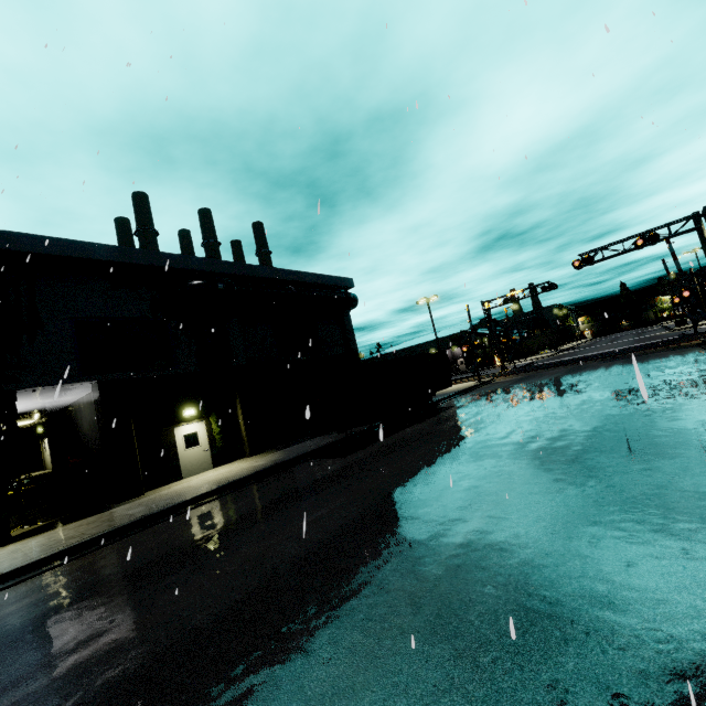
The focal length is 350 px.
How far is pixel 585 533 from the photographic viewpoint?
4957 millimetres

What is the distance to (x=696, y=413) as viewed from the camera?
9.32 meters

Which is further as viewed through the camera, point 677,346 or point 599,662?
point 677,346

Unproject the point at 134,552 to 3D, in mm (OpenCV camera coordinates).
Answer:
(-5311, 4830, 8562)

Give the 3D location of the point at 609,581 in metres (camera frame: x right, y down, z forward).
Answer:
(2.84, 2.54, 3.91)

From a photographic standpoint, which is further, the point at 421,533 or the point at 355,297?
the point at 355,297

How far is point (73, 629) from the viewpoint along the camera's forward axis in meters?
5.56

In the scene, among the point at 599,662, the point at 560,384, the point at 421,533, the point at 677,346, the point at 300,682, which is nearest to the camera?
the point at 599,662

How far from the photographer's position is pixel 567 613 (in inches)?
142

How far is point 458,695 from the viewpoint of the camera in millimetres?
2988

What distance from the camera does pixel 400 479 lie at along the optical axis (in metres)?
9.48

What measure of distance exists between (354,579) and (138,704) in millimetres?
2714

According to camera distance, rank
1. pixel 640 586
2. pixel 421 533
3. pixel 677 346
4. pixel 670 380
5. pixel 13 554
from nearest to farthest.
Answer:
pixel 640 586
pixel 421 533
pixel 13 554
pixel 670 380
pixel 677 346

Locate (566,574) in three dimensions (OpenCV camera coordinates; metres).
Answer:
(2.54, 2.63, 4.20)

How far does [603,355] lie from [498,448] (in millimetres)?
28163

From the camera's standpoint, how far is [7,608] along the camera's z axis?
6.96 metres

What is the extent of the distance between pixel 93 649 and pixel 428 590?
471 centimetres

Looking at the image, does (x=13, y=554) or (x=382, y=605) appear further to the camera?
(x=13, y=554)

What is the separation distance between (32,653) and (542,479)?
898 cm

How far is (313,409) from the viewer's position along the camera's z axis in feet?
49.7

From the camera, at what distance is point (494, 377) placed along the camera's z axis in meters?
35.8

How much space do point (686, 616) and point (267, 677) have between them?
13.4 ft

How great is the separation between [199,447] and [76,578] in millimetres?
9582
